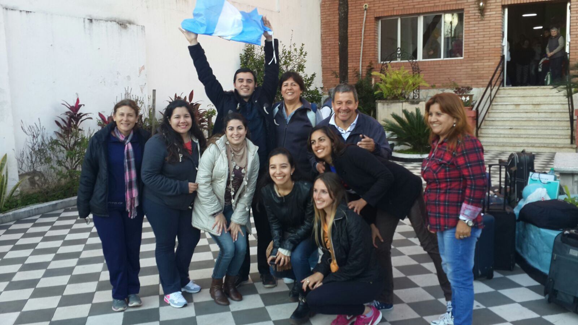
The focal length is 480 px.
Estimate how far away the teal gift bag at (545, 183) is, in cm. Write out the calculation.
Endpoints: (527, 183), (559, 183)
Real size ≈ 33.9 cm
Size in the image = 559 − 527 = 32 px
Depth = focal length × real size / size in the image = 480 × 33.9 / 32 = 508.5 cm
